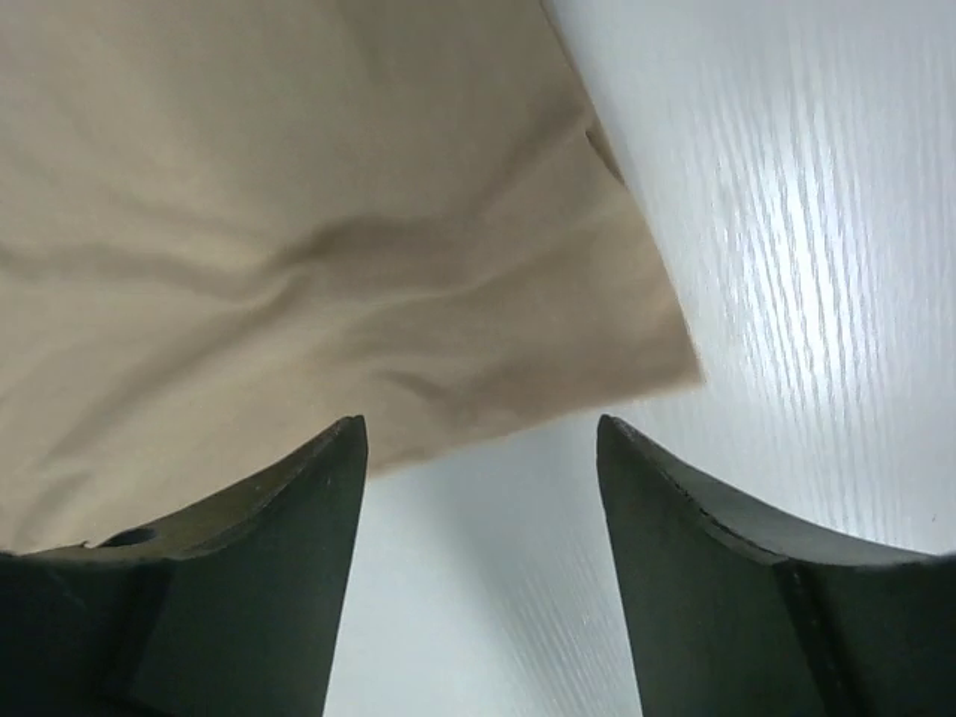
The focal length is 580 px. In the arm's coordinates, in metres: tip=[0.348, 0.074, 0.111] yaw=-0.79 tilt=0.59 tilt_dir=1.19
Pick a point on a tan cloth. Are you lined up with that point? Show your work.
Tan cloth: pixel (290, 215)
Where the gripper would land: (545, 322)
Offset right in the image ≈ -0.108 m
Offset up in the image ≈ 0.041 m
Image right, in the arm's axes = (cos(yaw), sin(yaw)) = (cos(-0.79), sin(-0.79)) = (0.704, -0.710)
Image up, in the arm's axes = (-sin(yaw), cos(yaw)) = (0.710, 0.704)
Move = offset right · image right + offset up · image up = -0.108 · (0.704, -0.710) + 0.041 · (0.710, 0.704) = (-0.047, 0.106) m
New position = tip + move = (0.348, 0.074) + (-0.047, 0.106) = (0.301, 0.180) m
Distance to move = √((-0.047)² + 0.106²) = 0.116 m
Lined up (within 0.02 m)? 0.116 ≥ 0.02, so no
